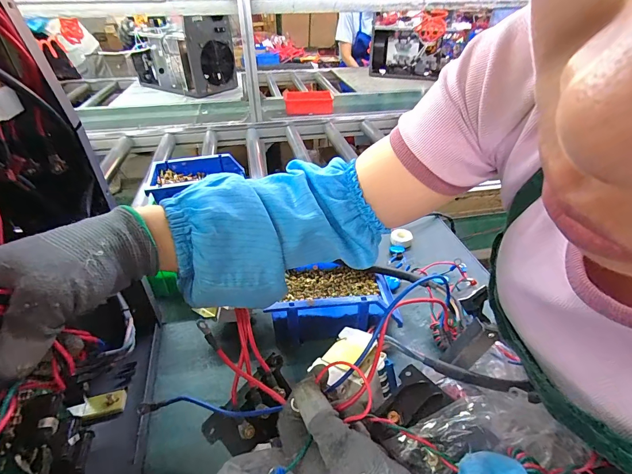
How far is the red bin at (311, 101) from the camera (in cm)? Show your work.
Edges: (284, 103), (333, 102)
True span: about 19.4 cm
Apparent span = sqrt((333 - 284)^2 + (103 - 102)^2) = 49 px
Focal length: about 330 px
Distance = focal length * true span / apparent span = 330 * 19.4 / 49 = 130.7 cm
